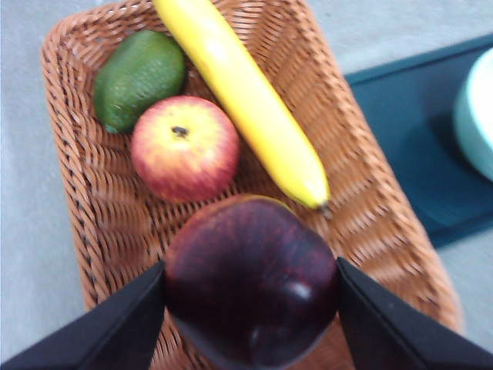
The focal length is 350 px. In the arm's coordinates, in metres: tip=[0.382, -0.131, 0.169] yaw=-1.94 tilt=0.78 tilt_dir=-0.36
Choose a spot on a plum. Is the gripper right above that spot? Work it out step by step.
Plum: at (251, 286)
Spot straight below the gripper: (255, 269)
Offset right in the image ≈ 0.000 m
Offset up in the image ≈ -0.010 m
Image right, in the arm's axes = (cos(yaw), sin(yaw)) = (cos(-1.94), sin(-1.94)) = (-0.361, -0.933)
Image up, in the arm's axes = (-sin(yaw), cos(yaw)) = (0.933, -0.361)
Move = offset right × image right + offset up × image up = 0.000 × (-0.361, -0.933) + (-0.010) × (0.933, -0.361) = (-0.009, 0.004) m
New position = tip + move = (0.382, -0.131) + (-0.009, 0.004) = (0.373, -0.127) m
Length of the move = √((-0.009)² + 0.004²) = 0.010 m
Lined up (within 0.02 m)? 0.010 < 0.02, so yes
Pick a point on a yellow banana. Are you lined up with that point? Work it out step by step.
Yellow banana: at (246, 101)
Spot straight below the gripper: (255, 269)
Offset right in the image ≈ -0.005 m
Offset up in the image ≈ 0.133 m
Image right, in the arm's axes = (cos(yaw), sin(yaw)) = (cos(-1.94), sin(-1.94)) = (-0.361, -0.933)
Image up, in the arm's axes = (-sin(yaw), cos(yaw)) = (0.933, -0.361)
Move = offset right × image right + offset up × image up = -0.005 × (-0.361, -0.933) + 0.133 × (0.933, -0.361) = (0.126, -0.043) m
New position = tip + move = (0.382, -0.131) + (0.126, -0.043) = (0.508, -0.174) m
Length of the move = √(0.126² + (-0.043)²) = 0.133 m
Lined up (within 0.02 m)? 0.133 ≥ 0.02, so no
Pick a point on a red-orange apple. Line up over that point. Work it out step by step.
Red-orange apple: at (186, 146)
Spot straight below the gripper: (255, 269)
Offset right in the image ≈ -0.041 m
Offset up in the image ≈ 0.085 m
Image right, in the arm's axes = (cos(yaw), sin(yaw)) = (cos(-1.94), sin(-1.94)) = (-0.361, -0.933)
Image up, in the arm's axes = (-sin(yaw), cos(yaw)) = (0.933, -0.361)
Move = offset right × image right + offset up × image up = -0.041 × (-0.361, -0.933) + 0.085 × (0.933, -0.361) = (0.094, 0.008) m
New position = tip + move = (0.382, -0.131) + (0.094, 0.008) = (0.476, -0.123) m
Length of the move = √(0.094² + 0.008²) = 0.094 m
Lined up to begin with (within 0.02 m)? 0.094 ≥ 0.02, so no
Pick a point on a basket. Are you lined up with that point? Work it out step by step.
Basket: at (385, 223)
Spot straight below the gripper: (255, 269)
Offset right in the image ≈ 0.083 m
Offset up in the image ≈ 0.045 m
Image right, in the arm's axes = (cos(yaw), sin(yaw)) = (cos(-1.94), sin(-1.94)) = (-0.361, -0.933)
Image up, in the arm's axes = (-sin(yaw), cos(yaw)) = (0.933, -0.361)
Move = offset right × image right + offset up × image up = 0.083 × (-0.361, -0.933) + 0.045 × (0.933, -0.361) = (0.012, -0.094) m
New position = tip + move = (0.382, -0.131) + (0.012, -0.094) = (0.394, -0.225) m
Length of the move = √(0.012² + (-0.094)²) = 0.095 m
Lined up (within 0.02 m)? 0.095 ≥ 0.02, so no
